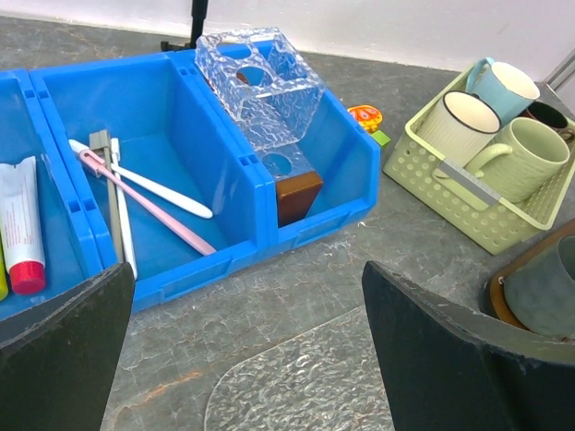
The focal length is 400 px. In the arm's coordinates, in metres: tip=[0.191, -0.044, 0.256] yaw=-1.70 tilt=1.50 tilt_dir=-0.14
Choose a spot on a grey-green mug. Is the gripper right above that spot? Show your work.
Grey-green mug: at (570, 291)
Where the gripper would land: (187, 405)
Error right in the image: about 0.352 m
Error up in the image: about 0.095 m
Image right, in the arm's axes = (cos(yaw), sin(yaw)) = (cos(-1.70), sin(-1.70)) = (-0.129, -0.992)
Image up, in the arm's axes = (-sin(yaw), cos(yaw)) = (0.992, -0.129)
Move = error right * image right + error up * image up = 0.352 * (-0.129, -0.992) + 0.095 * (0.992, -0.129) = (0.049, -0.361) m
Target = tip + move = (0.191, -0.044) + (0.049, -0.361) = (0.240, -0.405) m
Distance to move = sqrt(0.049^2 + (-0.361)^2) = 0.364 m
Lined up (within 0.02 m)? 0.364 >= 0.02, so no
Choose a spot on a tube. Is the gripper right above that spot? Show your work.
Tube: at (14, 179)
Where the gripper would land: (187, 405)
Error right in the image: about -0.199 m
Error up in the image: about 0.204 m
Image right, in the arm's axes = (cos(yaw), sin(yaw)) = (cos(-1.70), sin(-1.70)) = (-0.129, -0.992)
Image up, in the arm's axes = (-sin(yaw), cos(yaw)) = (0.992, -0.129)
Move = error right * image right + error up * image up = -0.199 * (-0.129, -0.992) + 0.204 * (0.992, -0.129) = (0.228, 0.171) m
Target = tip + move = (0.191, -0.044) + (0.228, 0.171) = (0.419, 0.127) m
Distance to move = sqrt(0.228^2 + 0.171^2) = 0.285 m
Lined up (within 0.02 m)? 0.285 >= 0.02, so no
